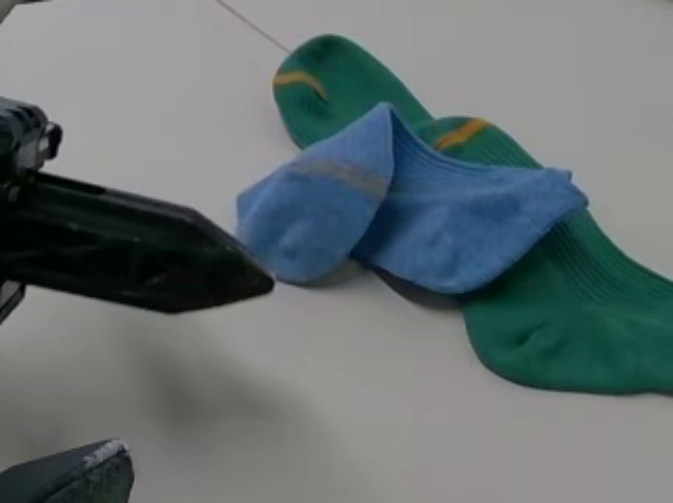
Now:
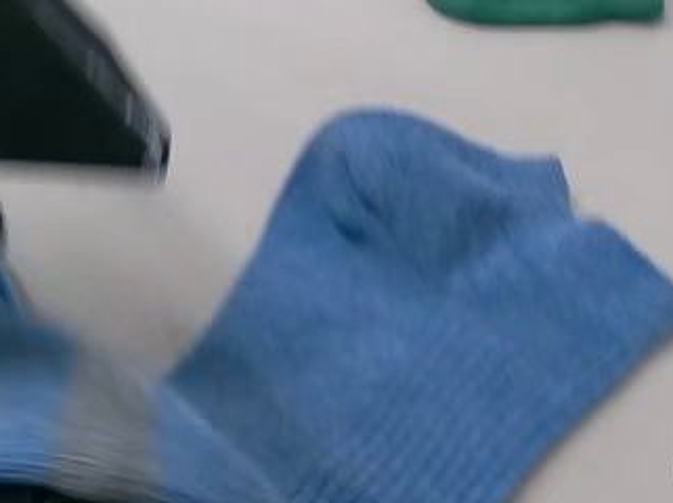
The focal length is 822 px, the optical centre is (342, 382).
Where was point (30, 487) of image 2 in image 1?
on the gripper
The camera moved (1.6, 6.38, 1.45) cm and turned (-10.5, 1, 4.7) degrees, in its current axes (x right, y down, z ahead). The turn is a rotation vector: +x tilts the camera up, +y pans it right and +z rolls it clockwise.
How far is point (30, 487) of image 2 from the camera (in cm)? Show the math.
Same point in image 1: it moves with the camera, so can't triangulate
Estimated depth ~ 7.4 cm
